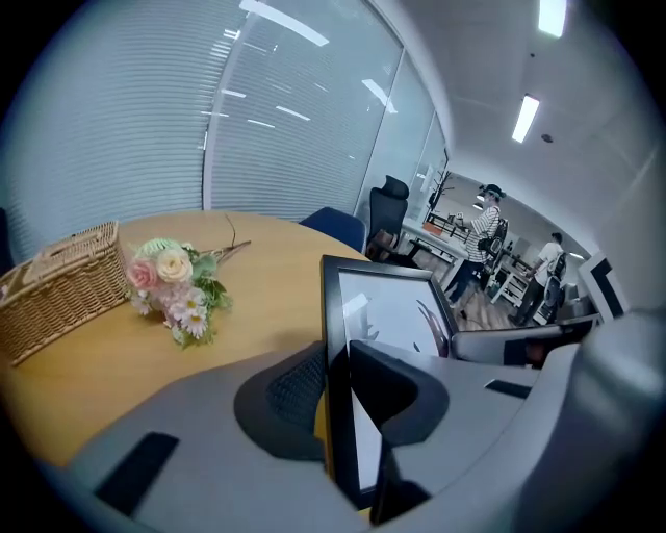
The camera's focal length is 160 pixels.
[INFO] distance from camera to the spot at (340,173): 39 inches.
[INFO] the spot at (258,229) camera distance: 20 inches.
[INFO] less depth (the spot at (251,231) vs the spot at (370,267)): The spot at (370,267).
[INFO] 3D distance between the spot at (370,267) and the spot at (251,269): 10 inches.
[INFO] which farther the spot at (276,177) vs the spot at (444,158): The spot at (444,158).
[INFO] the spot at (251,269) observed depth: 12 inches.
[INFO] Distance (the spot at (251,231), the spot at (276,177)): 16 inches.
